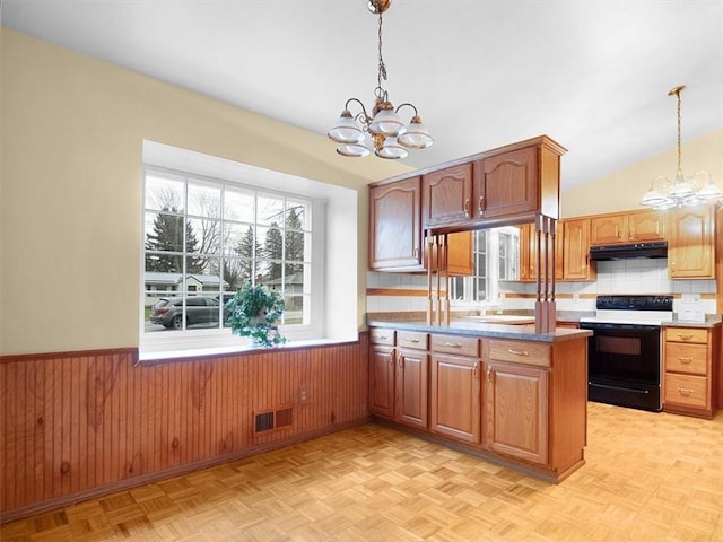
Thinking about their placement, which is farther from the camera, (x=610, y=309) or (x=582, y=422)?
(x=610, y=309)

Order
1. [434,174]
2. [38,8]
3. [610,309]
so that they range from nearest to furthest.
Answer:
[38,8] < [434,174] < [610,309]

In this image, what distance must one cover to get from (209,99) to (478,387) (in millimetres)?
2647

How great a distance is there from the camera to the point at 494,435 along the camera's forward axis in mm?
2750

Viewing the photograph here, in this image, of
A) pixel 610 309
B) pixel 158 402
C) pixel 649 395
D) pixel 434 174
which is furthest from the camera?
pixel 610 309

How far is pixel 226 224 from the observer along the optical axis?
3.24m

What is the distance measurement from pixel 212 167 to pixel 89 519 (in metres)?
2.20

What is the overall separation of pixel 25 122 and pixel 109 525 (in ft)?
6.70

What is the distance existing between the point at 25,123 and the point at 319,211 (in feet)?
7.23

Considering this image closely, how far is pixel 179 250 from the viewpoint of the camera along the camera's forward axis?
2980 millimetres

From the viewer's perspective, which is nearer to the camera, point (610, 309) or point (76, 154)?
point (76, 154)

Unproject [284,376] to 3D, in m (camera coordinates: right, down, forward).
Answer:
(-0.58, 0.79, 3.12)

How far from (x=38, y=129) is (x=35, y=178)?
259 mm

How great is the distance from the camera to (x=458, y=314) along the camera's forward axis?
4688mm

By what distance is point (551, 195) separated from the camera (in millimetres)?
2746

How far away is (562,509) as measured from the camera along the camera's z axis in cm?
221

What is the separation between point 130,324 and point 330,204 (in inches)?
80.5

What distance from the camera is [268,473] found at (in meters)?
2.63

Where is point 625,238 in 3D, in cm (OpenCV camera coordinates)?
(300, -37, 476)

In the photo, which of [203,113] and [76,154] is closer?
[76,154]

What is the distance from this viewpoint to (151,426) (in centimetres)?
248

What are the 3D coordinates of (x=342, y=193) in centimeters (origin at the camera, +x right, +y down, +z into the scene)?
(-17, -69, 374)

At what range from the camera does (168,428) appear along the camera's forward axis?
2.55 m
